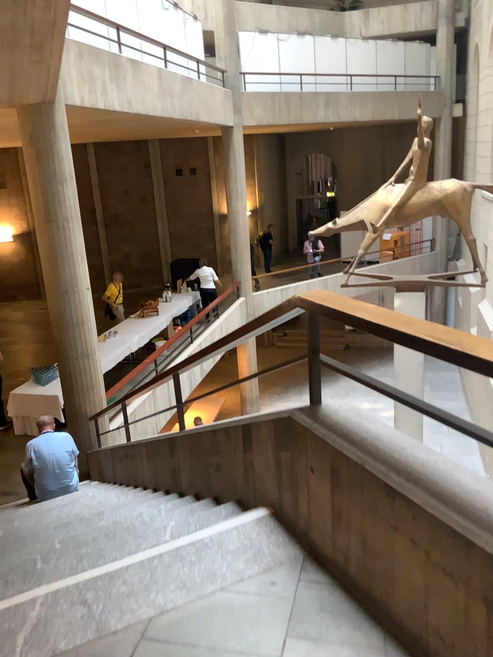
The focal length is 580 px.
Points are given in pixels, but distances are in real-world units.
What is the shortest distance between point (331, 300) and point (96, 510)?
266 cm

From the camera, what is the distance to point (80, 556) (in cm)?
262

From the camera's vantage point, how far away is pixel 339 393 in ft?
7.50

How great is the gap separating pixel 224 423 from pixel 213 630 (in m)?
1.08

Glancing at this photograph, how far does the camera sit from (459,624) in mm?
1507

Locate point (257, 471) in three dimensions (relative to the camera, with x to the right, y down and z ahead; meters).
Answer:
(0.05, 0.63, 2.56)

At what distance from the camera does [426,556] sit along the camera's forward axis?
1.58 metres

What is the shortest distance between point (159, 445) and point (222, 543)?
5.67ft

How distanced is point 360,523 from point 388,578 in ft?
0.56

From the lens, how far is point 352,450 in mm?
1873

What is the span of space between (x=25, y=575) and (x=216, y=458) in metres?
1.04

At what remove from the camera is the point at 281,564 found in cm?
214

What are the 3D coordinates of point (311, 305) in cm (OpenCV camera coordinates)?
(23, -8, 199)

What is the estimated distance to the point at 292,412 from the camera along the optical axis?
2.28 m

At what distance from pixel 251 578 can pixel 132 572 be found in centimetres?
44

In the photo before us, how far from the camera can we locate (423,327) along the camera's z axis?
5.28 ft

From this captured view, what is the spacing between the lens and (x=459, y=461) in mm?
1830

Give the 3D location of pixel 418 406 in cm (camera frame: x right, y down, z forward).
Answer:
(50, 23, 168)
